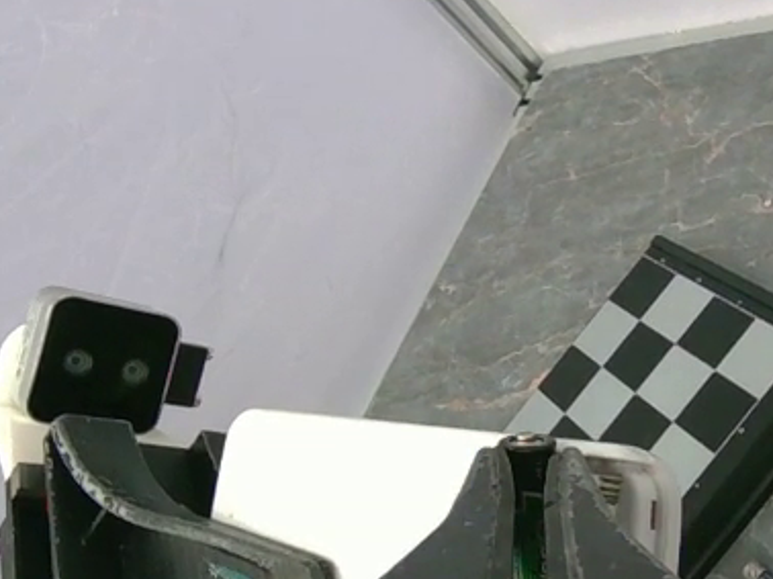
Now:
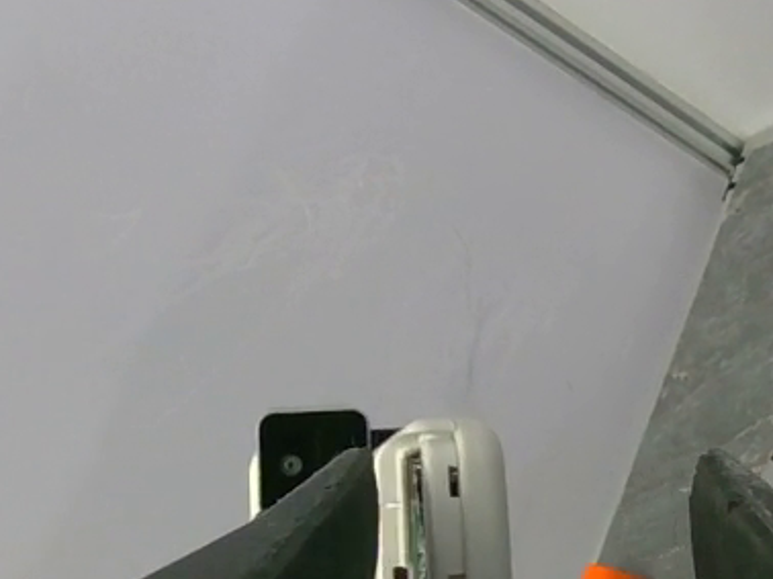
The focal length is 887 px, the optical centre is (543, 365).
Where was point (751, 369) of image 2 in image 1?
[524, 294]
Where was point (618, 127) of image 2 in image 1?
[417, 15]
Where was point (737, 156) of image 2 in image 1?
[533, 72]
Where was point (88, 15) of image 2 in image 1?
out of view
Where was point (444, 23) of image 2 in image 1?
out of view
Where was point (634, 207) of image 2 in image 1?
[422, 105]
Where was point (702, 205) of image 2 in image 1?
[491, 117]
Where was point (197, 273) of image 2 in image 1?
out of view
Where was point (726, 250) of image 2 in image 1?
[512, 168]
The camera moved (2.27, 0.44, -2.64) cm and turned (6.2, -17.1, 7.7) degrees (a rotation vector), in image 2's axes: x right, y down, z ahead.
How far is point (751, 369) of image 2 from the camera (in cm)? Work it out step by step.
In image 1: (524, 294)
Lens distortion: small
Without the rotation = (524, 294) rotated by (-6.2, 17.1, -7.7) degrees = (791, 375)
Parallax in x = 791 - 751 = 40 px
Pixels from centre = 791 - 543 = 248 px
Depth = (focal length · move right - pixels from centre · move ahead) / parallax = (887 · 2.27 - 248 · (-2.64)) / 40 = (2013.49 - (-654.72)) / 40 = 2668.21 / 40 = 66.7 cm
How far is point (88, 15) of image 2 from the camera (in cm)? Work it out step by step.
In image 1: out of view, so can't triangulate
Depth ≈ 67.0 cm
